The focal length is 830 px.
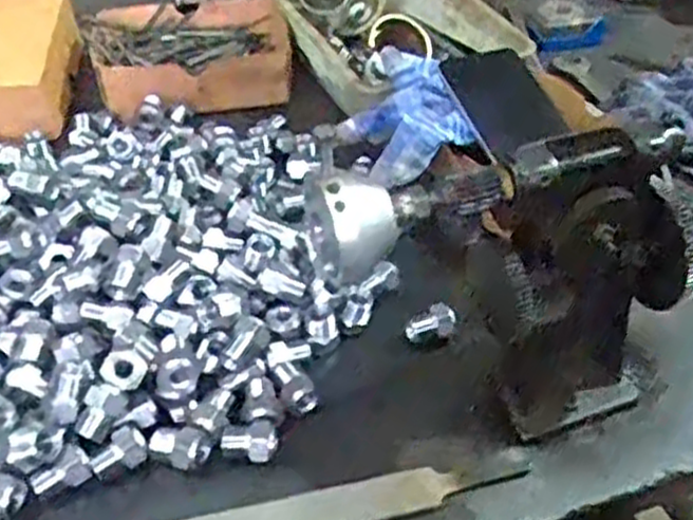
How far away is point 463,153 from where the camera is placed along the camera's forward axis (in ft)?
1.999

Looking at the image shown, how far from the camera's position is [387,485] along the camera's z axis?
17.90 inches

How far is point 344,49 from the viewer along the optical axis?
0.774 meters

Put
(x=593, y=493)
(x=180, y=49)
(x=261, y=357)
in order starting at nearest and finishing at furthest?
(x=593, y=493)
(x=261, y=357)
(x=180, y=49)

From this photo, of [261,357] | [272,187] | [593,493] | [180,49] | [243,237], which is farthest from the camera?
[180,49]

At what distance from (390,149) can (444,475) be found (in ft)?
0.878

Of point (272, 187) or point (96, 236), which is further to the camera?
point (272, 187)

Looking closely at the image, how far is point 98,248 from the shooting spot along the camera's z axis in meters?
0.523

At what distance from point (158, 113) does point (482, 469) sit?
403 mm

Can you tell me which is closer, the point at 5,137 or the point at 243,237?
the point at 243,237

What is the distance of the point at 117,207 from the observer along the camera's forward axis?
537 millimetres

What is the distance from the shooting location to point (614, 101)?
0.719 m

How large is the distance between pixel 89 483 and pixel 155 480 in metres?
0.034

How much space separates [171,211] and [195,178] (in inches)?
1.78

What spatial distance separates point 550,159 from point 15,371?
1.045 feet

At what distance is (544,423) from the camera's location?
0.483 metres

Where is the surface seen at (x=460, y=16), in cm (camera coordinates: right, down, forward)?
(10.9, -23.4, 77.6)

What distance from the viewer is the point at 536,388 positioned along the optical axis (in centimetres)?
49.5

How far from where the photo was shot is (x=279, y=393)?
1.597 ft

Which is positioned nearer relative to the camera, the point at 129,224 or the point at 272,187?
the point at 129,224

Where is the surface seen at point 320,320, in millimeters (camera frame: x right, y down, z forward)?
(-16, 38, 523)

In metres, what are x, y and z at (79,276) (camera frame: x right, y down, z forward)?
(-0.157, 0.009, 0.506)

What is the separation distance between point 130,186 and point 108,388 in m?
0.174
